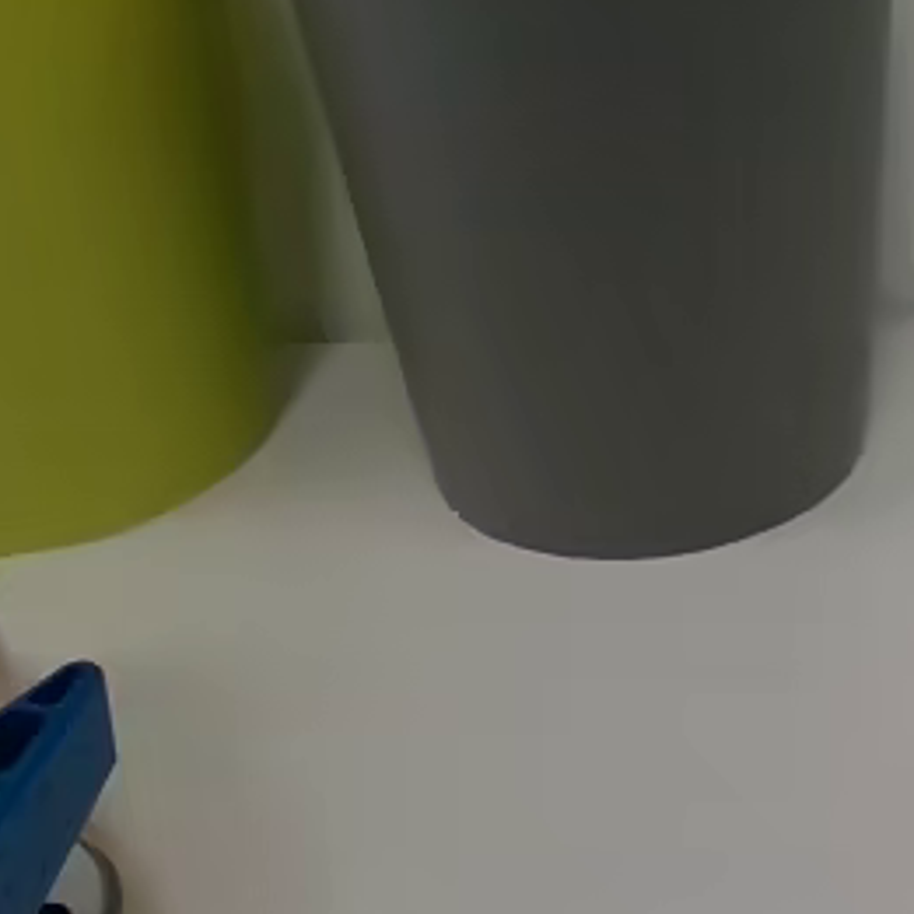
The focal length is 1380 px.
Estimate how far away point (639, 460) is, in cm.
41.5
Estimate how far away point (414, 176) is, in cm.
38.9
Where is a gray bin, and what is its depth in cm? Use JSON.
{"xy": [611, 141], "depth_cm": 36.8}
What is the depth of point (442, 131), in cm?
37.5
